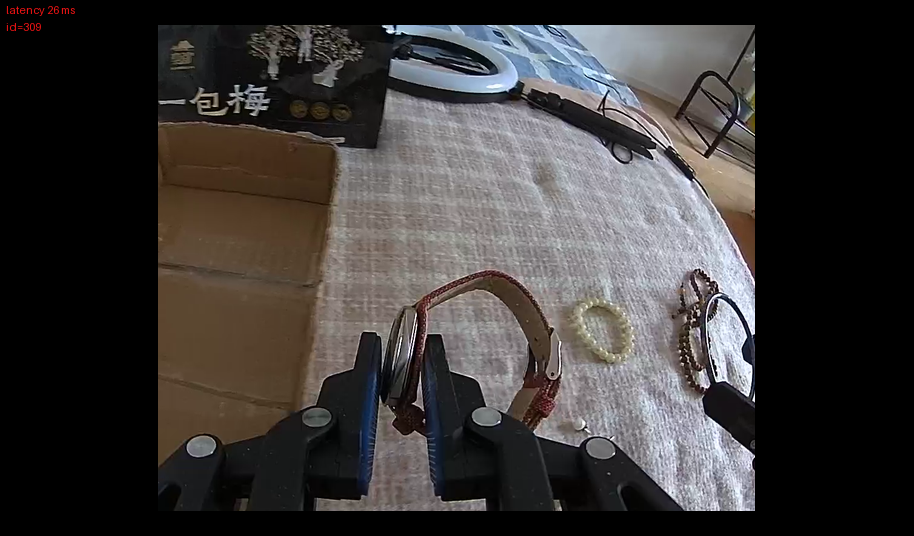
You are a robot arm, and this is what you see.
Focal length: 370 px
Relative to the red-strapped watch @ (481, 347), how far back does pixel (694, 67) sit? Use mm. 1372
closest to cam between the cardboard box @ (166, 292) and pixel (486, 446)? pixel (486, 446)
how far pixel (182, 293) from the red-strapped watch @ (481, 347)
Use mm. 207
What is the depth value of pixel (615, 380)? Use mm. 268
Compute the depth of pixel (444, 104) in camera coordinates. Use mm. 418
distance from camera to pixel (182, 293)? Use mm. 198
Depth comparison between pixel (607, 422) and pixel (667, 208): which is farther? pixel (667, 208)
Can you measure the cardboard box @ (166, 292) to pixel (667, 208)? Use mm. 545
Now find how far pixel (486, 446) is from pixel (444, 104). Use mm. 417
